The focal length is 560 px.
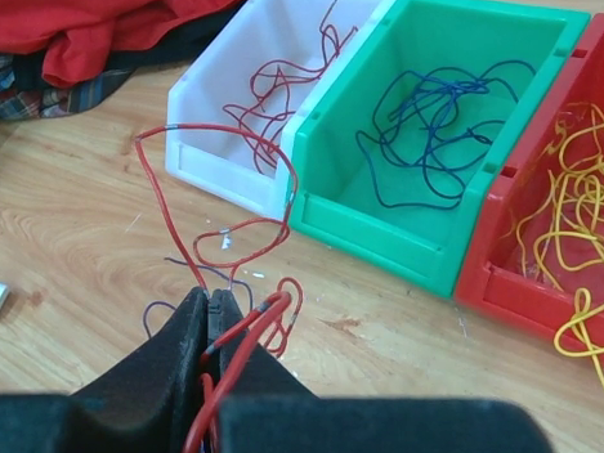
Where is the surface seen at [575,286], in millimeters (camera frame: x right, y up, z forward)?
(145, -32, 315)

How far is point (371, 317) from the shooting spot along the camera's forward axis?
0.36 m

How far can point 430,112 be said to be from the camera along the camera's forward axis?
431 mm

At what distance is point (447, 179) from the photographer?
39.7cm

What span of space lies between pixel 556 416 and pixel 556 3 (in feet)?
1.06

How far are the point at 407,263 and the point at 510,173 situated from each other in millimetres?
75

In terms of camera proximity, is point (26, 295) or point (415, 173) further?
point (26, 295)

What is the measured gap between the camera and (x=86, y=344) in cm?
40.5

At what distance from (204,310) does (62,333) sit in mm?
341

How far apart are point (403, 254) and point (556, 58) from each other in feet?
0.46

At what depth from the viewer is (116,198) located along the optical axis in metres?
0.48

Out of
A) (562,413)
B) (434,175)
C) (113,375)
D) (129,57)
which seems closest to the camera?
(113,375)

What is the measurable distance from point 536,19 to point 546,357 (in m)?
0.20

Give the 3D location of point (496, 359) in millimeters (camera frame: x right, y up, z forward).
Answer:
(109, -76, 329)

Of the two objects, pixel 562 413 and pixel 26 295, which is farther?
pixel 26 295

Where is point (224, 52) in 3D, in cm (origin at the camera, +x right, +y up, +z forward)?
(-6.2, 13.7, 43.2)

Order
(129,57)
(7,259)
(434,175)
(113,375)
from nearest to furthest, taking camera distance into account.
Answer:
(113,375)
(434,175)
(7,259)
(129,57)

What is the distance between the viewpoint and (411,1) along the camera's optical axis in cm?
39.1

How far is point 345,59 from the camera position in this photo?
0.38 meters

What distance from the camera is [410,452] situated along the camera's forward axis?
33 millimetres

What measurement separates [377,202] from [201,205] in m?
0.14

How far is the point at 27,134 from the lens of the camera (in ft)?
1.87

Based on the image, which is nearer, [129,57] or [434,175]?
[434,175]
